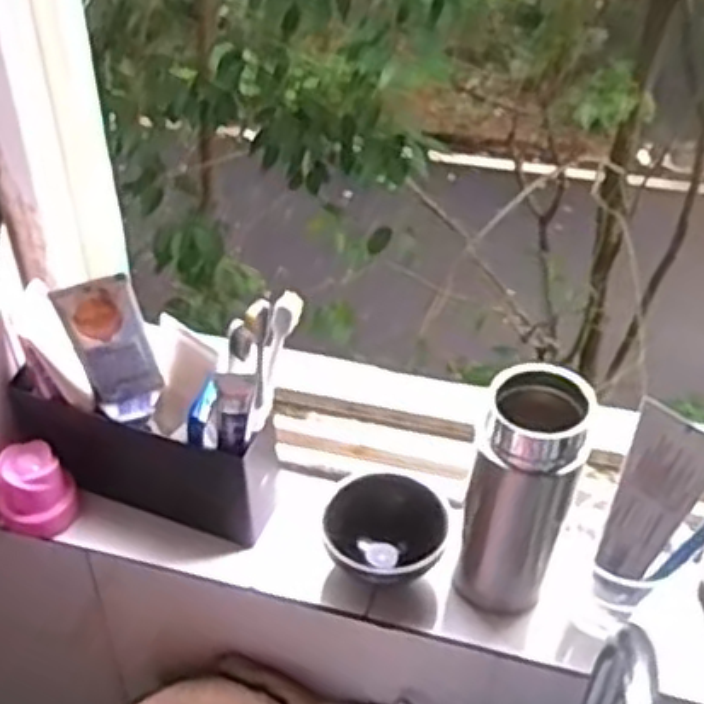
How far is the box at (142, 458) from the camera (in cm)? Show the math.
Endpoints: (16, 429), (275, 486)
Real span ≈ 19.4 cm
Span in pixels = √((275 - 16)² + (486 - 429)²) = 265 px
Focal length ≈ 1020 px
Depth = focal length · real span / span in pixels = 1020 · 19.4 / 265 = 74.7 cm
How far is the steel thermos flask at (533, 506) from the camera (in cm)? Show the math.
Endpoints: (552, 364), (490, 615)
Real span ≈ 16.3 cm
Span in pixels = √((552 - 490)² + (615 - 364)²) = 259 px
Depth = focal length · real span / span in pixels = 1020 · 16.3 / 259 = 64.2 cm
